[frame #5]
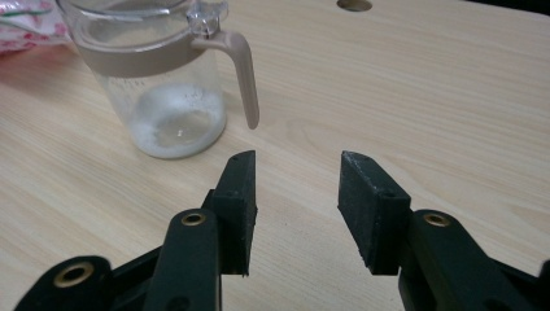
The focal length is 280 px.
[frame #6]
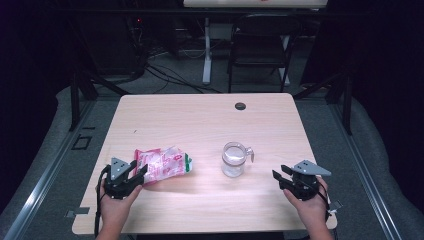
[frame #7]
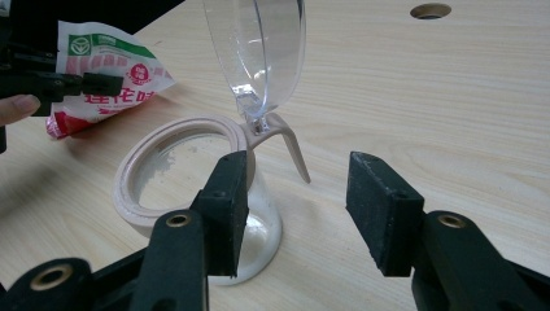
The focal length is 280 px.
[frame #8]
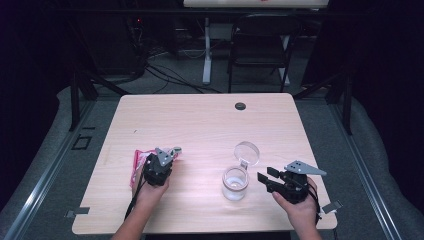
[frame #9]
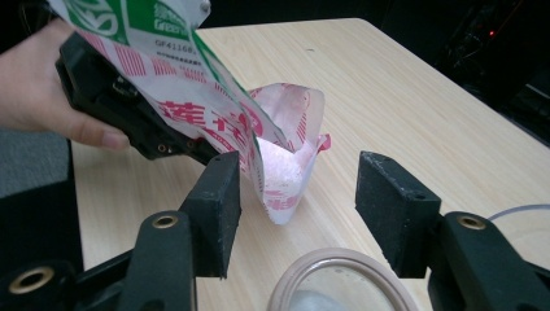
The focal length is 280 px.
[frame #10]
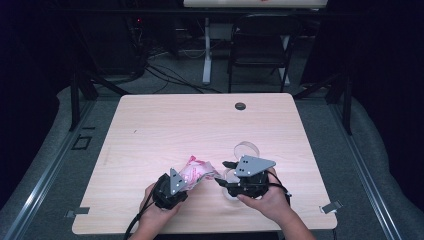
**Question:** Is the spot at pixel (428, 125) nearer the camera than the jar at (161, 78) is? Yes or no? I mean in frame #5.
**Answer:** no

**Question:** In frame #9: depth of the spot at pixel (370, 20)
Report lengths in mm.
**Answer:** 1465

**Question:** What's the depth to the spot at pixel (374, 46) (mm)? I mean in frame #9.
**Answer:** 566

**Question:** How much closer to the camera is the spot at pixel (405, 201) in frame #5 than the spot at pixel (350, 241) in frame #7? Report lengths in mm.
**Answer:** 127

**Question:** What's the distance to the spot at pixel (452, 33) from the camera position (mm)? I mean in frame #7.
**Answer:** 336

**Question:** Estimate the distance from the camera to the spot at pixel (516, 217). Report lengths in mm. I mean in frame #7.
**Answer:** 183

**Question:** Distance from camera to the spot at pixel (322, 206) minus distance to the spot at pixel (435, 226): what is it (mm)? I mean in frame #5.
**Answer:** 125

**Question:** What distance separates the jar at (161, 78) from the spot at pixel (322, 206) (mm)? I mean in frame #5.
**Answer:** 130

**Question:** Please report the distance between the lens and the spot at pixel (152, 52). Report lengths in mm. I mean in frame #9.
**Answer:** 113

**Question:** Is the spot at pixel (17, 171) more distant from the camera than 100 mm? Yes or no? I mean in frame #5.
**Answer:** yes

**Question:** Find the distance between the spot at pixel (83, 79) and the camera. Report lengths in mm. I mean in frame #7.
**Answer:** 289

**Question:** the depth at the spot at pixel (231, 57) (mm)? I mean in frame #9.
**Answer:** 457

